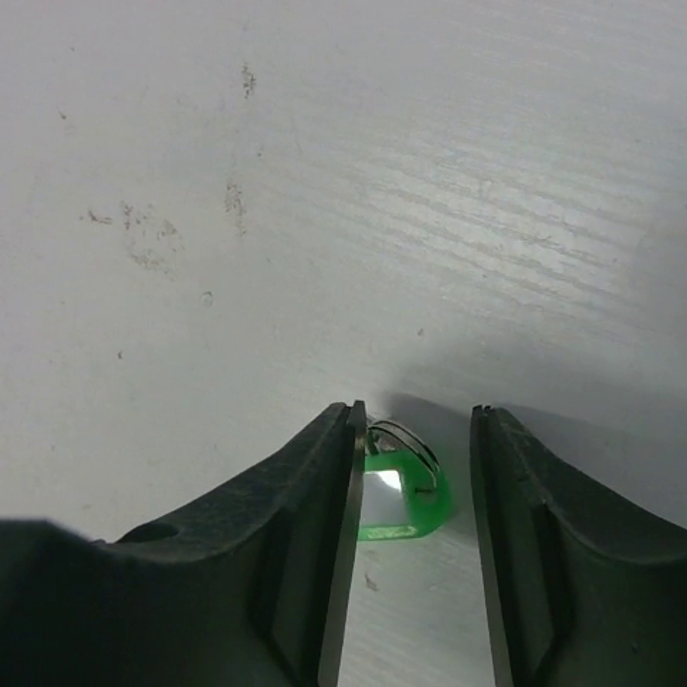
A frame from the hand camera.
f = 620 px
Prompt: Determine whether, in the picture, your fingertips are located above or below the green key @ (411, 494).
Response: The fingertips appear above the green key @ (411, 494) in the picture.

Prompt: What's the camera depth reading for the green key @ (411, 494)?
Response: I'd say 154 mm.

